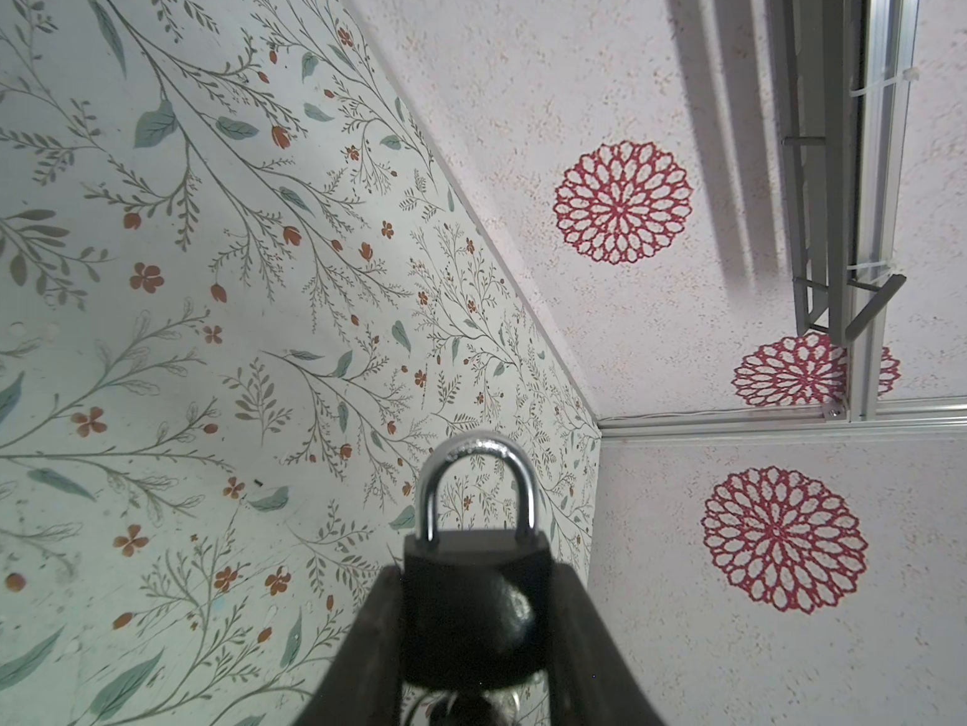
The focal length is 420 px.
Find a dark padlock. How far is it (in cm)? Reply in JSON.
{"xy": [475, 576], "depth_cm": 8.5}
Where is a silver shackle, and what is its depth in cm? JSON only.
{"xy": [471, 444], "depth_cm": 9.2}
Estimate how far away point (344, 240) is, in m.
0.370
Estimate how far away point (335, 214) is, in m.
0.367
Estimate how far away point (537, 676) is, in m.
0.091
